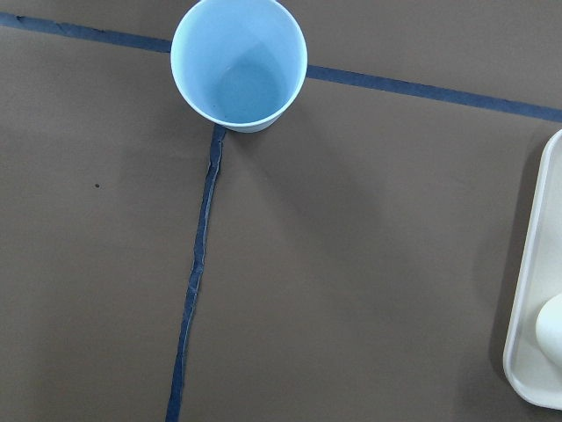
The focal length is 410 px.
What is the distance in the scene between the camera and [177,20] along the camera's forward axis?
31.1cm

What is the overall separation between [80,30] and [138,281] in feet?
0.644

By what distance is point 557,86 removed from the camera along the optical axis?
0.320 metres

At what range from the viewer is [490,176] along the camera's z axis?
320 millimetres

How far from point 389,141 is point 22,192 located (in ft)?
0.932

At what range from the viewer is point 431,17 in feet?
1.039

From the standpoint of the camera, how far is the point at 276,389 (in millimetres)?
318

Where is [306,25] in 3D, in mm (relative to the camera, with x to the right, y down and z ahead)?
(19, -144, 314)

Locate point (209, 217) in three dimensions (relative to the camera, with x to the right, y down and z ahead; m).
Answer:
(-0.055, 0.003, 0.315)

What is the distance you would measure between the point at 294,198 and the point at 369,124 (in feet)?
0.267

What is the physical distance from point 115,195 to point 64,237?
0.166 feet

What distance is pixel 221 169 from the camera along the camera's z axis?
0.315 meters

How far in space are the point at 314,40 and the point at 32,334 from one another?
12.33 inches

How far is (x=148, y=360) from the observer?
315 mm

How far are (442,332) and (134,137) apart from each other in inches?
11.13

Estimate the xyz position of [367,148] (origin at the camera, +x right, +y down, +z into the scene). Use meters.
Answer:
(0.067, -0.051, 0.317)

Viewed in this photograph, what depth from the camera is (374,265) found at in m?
0.319

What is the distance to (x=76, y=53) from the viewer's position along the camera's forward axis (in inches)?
12.18
